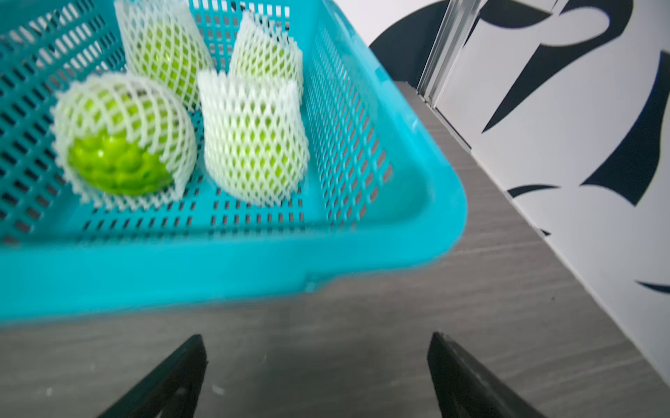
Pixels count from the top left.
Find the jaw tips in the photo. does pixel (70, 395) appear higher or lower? In the photo, pixel (70, 395) appears lower than the jaw tips.
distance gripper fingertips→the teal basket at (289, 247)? About 5.3 centimetres from the teal basket at (289, 247).
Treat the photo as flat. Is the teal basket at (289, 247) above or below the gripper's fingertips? The teal basket at (289, 247) appears above the gripper's fingertips in the photo.
